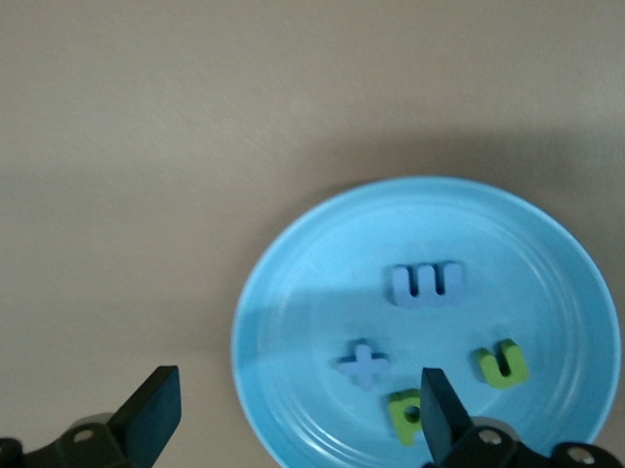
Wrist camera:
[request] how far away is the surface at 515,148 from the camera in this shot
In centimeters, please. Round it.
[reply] approximately 21 cm
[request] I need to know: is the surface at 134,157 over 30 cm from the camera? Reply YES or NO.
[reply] NO
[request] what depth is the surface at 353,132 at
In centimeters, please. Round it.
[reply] approximately 22 cm
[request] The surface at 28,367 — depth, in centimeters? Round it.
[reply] approximately 27 cm
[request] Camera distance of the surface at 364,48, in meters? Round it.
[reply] approximately 0.21 m
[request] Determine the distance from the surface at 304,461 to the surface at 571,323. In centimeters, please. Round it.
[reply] approximately 17 cm
